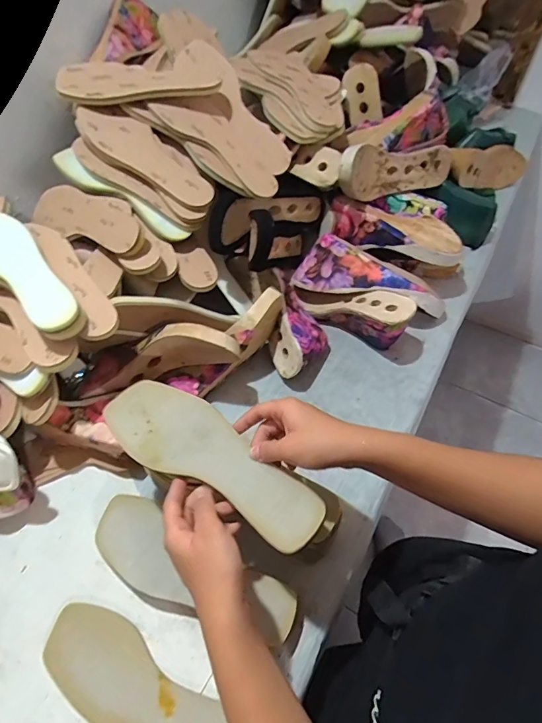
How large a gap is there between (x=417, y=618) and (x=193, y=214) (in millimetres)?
537

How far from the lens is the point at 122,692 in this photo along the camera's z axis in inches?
17.09

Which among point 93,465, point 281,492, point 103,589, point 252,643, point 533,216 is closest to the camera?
point 252,643

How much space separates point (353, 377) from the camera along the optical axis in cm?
65.4

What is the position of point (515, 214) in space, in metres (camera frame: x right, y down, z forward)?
(0.761, -0.458, 1.338)

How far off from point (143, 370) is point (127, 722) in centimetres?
38.3

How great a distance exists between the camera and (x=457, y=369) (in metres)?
1.54

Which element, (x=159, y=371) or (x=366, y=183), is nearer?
(x=159, y=371)

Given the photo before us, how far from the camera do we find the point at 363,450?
37.3 cm

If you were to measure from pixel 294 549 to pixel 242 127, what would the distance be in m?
0.60

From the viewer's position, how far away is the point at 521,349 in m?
1.63

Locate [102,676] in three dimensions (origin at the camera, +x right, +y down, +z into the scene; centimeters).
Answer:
(-17.2, 32.3, 44.0)

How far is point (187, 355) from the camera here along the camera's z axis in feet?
1.96

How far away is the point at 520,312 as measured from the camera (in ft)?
5.11

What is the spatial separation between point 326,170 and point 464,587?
60.0cm

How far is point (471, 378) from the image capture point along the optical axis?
152.7 centimetres

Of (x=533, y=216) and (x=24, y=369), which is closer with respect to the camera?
(x=24, y=369)

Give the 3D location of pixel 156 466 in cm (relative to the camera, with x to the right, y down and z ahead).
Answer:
(-11.3, 10.4, 42.3)

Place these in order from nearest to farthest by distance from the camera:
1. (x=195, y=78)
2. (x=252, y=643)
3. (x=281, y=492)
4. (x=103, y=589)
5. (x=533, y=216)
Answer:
(x=252, y=643) < (x=281, y=492) < (x=103, y=589) < (x=195, y=78) < (x=533, y=216)

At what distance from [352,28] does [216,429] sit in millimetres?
776

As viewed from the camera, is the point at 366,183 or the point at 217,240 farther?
the point at 366,183

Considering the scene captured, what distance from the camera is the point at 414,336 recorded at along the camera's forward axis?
0.69m

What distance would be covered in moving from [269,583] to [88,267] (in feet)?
1.50
